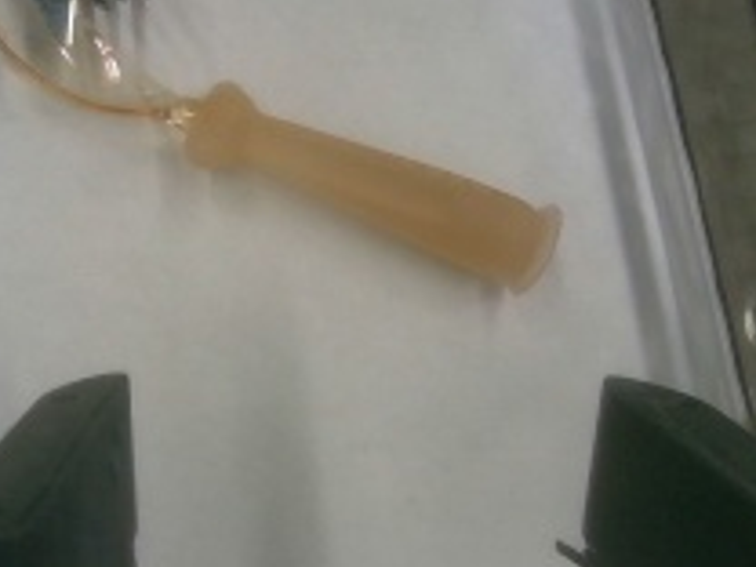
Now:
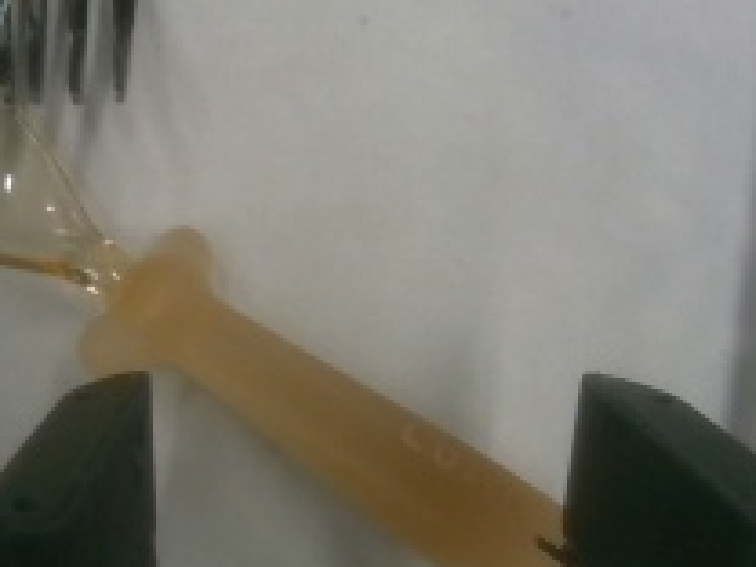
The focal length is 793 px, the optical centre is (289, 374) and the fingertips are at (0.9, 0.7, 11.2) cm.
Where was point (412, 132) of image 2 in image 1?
[346, 7]
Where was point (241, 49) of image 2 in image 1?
out of view
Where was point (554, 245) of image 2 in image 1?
[458, 60]
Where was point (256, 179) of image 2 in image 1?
[258, 48]
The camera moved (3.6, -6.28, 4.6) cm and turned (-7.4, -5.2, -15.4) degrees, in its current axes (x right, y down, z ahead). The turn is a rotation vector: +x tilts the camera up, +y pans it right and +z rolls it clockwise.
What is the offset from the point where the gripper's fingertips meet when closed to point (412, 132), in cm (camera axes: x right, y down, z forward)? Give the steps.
Match in image 1: (346, 7)
Lens distortion: small
Corrected for the turn = (346, 7) rotated by (7.4, 5.2, 15.4) degrees = (544, -91)
Parallax in y = -91 - 132 = -223 px
Pixels from centre = -91 - 374 = -465 px
Depth = (focal length * move down - pixels from centre * move ahead) / parallax = (793 * (-6.28) - (-465) * 4.6) / (-223) = (-4980.04 - (-2139)) / (-223) = -2841.04 / (-223) = 12.7 cm
Right of the camera = (x - centre x) * depth / focal length = (412 - 289) * 12.7 / 793 = 2.0 cm
Down from the camera = (y - centre y) * depth / focal length = (132 - 374) * 12.7 / 793 = -3.9 cm
Offset = (right, down, depth) - fingertips = (2.0, -3.9, 12.7) - (0.9, 0.7, 11.2) = (1.1, -4.6, 1.5) cm
Is that point where the fingertips would close? no
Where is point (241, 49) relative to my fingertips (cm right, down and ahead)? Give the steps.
Match in image 1: out of view, so can't triangulate
Depth by eye ≈ 12.2 cm
Right of the camera = (x - centre x) * depth / focal length = (241 - 289) * 12.2 / 793 = -0.7 cm
Down from the camera = (y - centre y) * depth / focal length = (49 - 374) * 12.2 / 793 = -5.0 cm
Offset = (right, down, depth) - fingertips = (-0.7, -5.0, 12.2) - (0.9, 0.7, 11.2) = (-1.6, -5.7, 1.0) cm
Is that point where the fingertips would close? no
